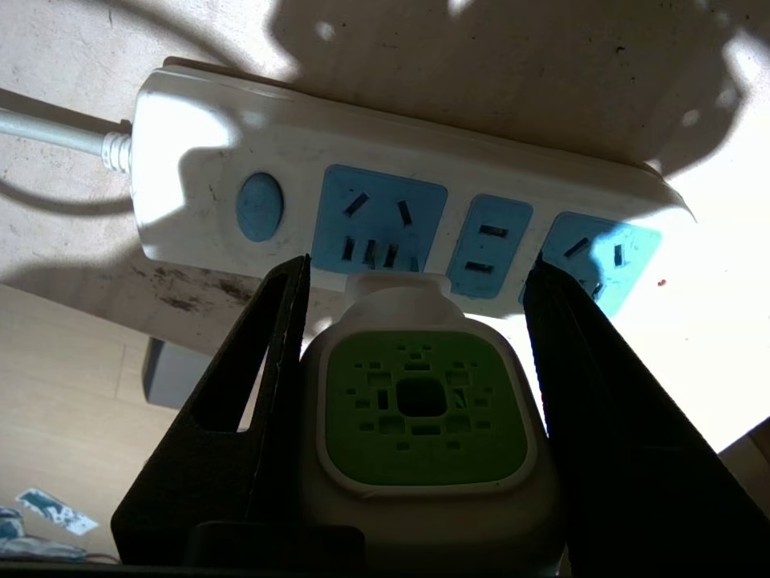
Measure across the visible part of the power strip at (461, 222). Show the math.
Real size: about 15.4 cm
Edge pixels: (132, 155), (654, 262)
Size in pixels = sqrt((654 - 132)^2 + (262 - 155)^2) = 533 px
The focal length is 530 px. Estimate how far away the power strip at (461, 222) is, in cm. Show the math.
Distance from the camera = focal length * real size / size in pixels = 530 * 15.4 / 533 = 15.3 cm
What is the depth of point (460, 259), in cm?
15.8
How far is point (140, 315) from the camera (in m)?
0.21
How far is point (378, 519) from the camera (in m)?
0.08
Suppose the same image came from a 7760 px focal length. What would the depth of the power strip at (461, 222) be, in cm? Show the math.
Distance from the camera = focal length * real size / size in pixels = 7760 * 15.4 / 533 = 224.2 cm
